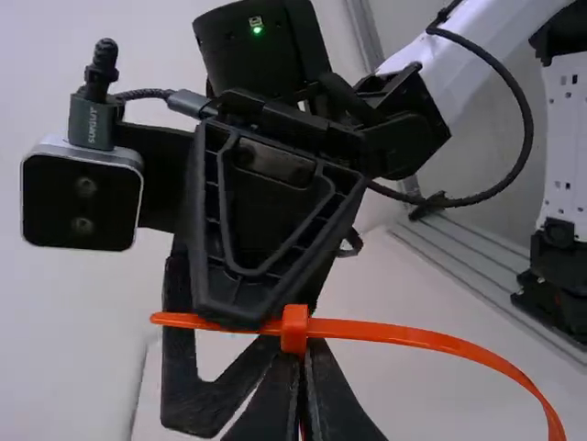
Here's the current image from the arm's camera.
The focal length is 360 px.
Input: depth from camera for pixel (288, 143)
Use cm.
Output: Approximately 15.5cm.
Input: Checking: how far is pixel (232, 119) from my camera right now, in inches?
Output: Roughly 5.8in.
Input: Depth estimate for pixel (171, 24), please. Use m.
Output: About 0.712m from the camera.
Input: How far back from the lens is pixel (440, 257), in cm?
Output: Around 73.2cm.
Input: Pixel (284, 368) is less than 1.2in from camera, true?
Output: No.
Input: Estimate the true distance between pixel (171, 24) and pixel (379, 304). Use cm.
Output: Around 69.8cm, point to point.
